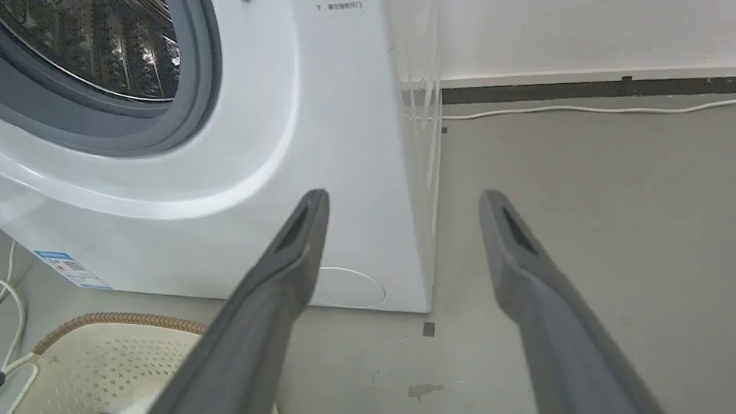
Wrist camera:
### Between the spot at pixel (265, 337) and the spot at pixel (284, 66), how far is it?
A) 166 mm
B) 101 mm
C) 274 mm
C

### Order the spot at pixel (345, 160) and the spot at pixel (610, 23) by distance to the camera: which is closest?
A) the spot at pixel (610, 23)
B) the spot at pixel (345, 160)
B

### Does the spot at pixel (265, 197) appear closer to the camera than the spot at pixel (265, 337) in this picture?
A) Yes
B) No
B

